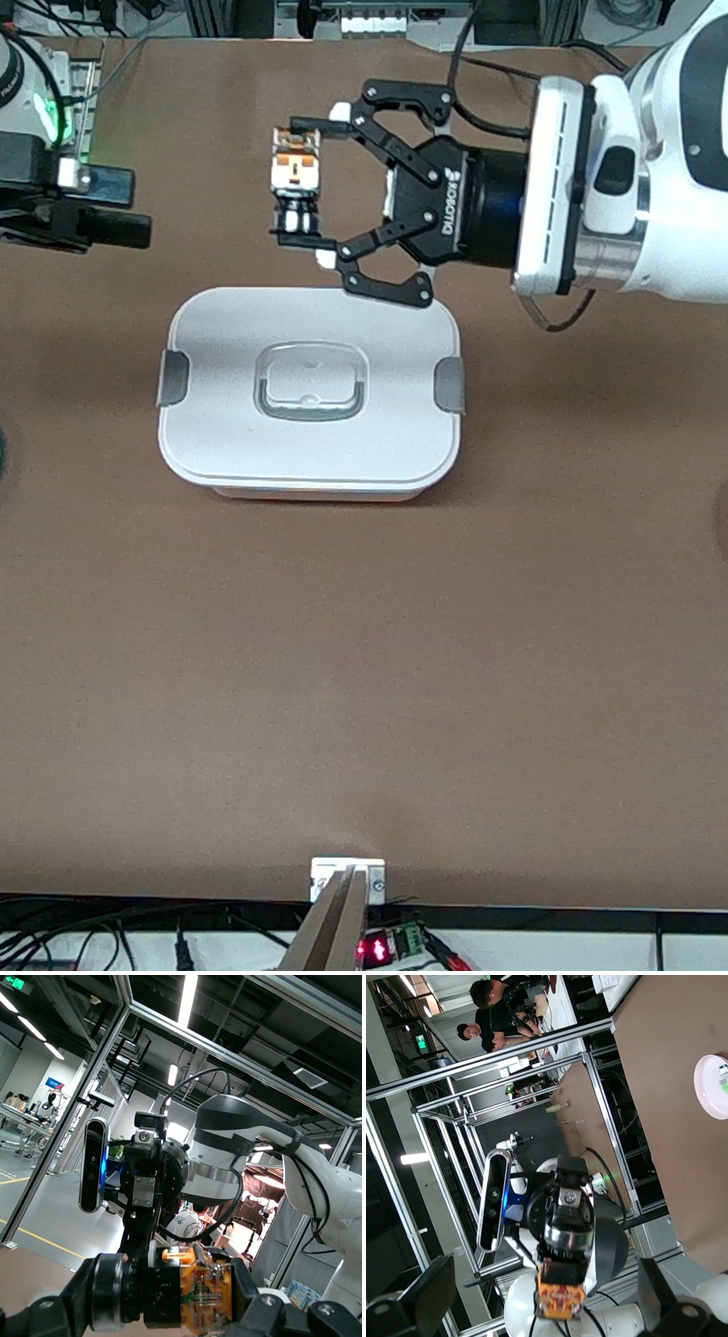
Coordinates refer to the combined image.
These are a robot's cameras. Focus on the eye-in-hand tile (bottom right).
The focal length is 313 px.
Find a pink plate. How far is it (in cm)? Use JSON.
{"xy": [711, 1089], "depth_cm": 86.7}
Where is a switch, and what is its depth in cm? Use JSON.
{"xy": [560, 1289], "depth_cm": 33.0}
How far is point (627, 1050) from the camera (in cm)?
140.3
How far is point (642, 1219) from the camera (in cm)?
218.7
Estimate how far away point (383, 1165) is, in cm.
129.4
